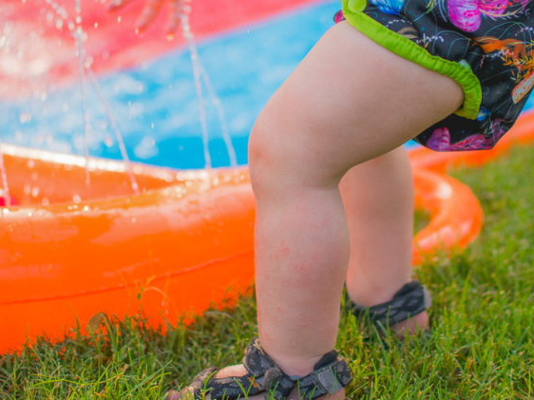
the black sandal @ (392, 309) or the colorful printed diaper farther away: black sandal
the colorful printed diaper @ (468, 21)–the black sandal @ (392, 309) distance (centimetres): 31.7
